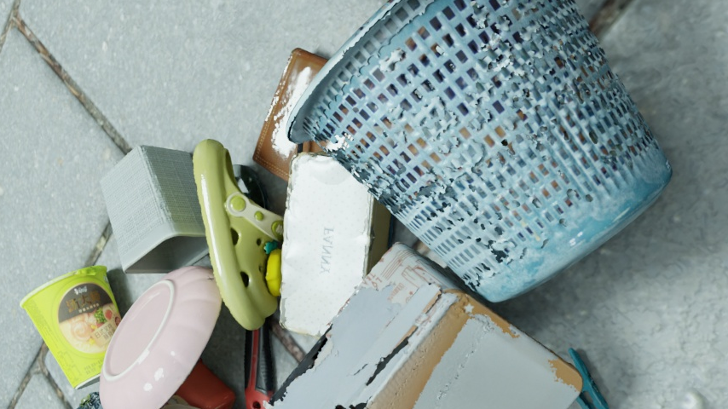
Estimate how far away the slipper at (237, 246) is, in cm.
75.4
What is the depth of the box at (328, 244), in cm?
70.7
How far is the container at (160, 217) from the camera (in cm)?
84.5
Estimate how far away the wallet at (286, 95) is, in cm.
74.3
